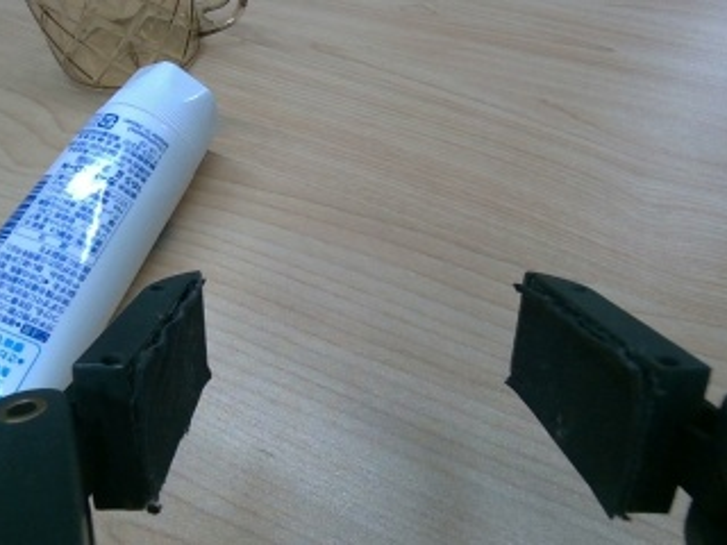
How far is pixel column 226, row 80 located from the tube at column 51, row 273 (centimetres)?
13.8 centimetres.
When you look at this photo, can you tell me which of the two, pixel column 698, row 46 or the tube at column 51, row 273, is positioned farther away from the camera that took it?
Pixel column 698, row 46.
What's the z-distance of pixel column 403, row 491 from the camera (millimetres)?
132 millimetres.
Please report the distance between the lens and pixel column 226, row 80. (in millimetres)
233 millimetres.
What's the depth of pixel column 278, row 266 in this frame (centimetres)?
17.1 centimetres.
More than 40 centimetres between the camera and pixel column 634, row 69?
No.
